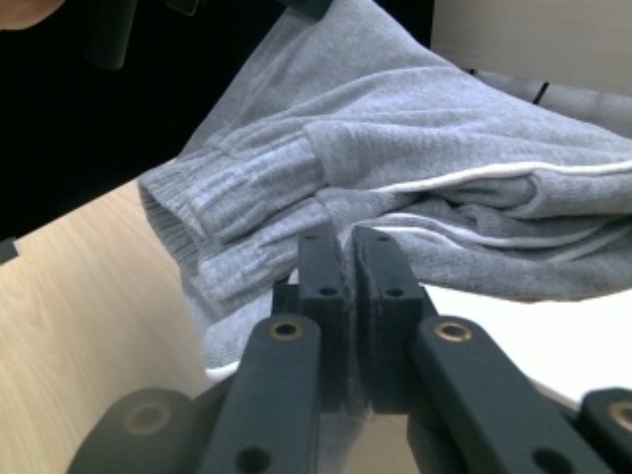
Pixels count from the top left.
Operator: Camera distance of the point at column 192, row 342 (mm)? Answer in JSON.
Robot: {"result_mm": 355}
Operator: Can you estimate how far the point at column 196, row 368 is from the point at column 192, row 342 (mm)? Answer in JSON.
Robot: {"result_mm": 27}
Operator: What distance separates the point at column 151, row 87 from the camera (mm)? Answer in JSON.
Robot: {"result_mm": 1203}
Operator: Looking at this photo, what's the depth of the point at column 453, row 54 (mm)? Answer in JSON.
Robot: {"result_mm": 1664}
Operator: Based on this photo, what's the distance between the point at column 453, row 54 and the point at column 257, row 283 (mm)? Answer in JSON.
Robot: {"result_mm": 1763}
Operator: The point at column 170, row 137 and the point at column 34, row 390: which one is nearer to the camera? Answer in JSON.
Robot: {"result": "point at column 34, row 390"}
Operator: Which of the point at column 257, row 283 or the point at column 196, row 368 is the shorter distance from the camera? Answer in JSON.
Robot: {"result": "point at column 257, row 283"}
